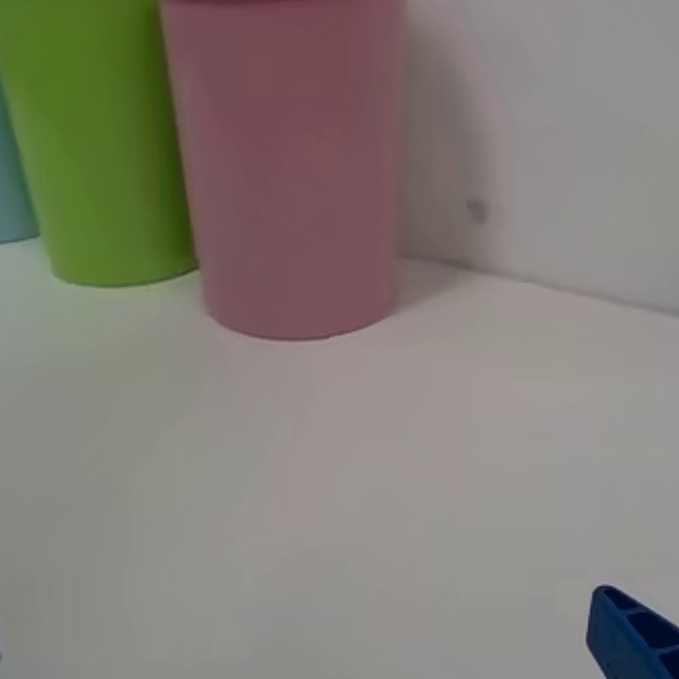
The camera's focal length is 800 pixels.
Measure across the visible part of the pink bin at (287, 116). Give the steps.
Real size: about 14.0 cm
Opposite edges: (184, 156), (400, 146)
Apparent size = sqrt((400 - 184)^2 + (156 - 146)^2) = 216 px
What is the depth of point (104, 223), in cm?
60.2
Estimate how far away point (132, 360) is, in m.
0.533
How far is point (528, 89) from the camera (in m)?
0.536
